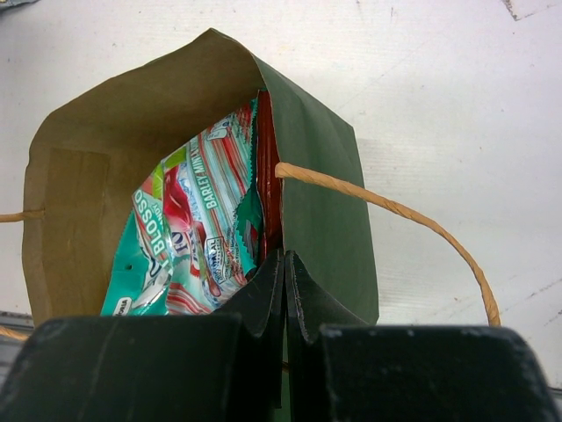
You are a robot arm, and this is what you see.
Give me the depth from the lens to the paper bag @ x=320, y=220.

roughly 16.9 centimetres

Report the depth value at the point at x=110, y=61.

roughly 45.4 centimetres

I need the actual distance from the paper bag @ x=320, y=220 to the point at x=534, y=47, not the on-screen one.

roughly 39.5 centimetres

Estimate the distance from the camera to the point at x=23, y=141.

roughly 47.1 centimetres

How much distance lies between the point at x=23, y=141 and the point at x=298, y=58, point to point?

roughly 39.2 centimetres

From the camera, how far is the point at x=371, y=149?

roughly 41.3 centimetres

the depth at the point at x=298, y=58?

roughly 42.3 centimetres

